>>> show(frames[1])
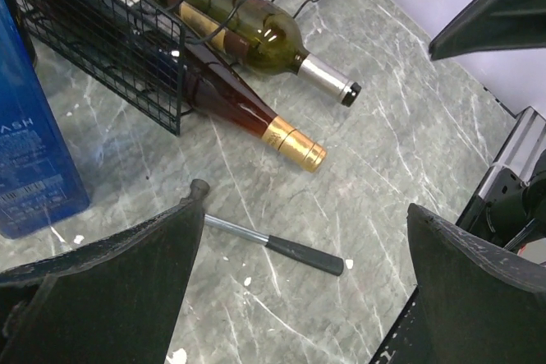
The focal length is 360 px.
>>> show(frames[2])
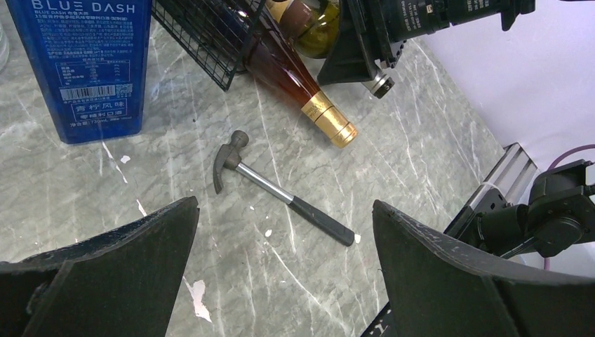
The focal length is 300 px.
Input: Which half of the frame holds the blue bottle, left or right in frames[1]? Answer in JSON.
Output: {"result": "left"}
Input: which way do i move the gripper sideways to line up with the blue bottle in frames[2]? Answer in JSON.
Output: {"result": "left"}
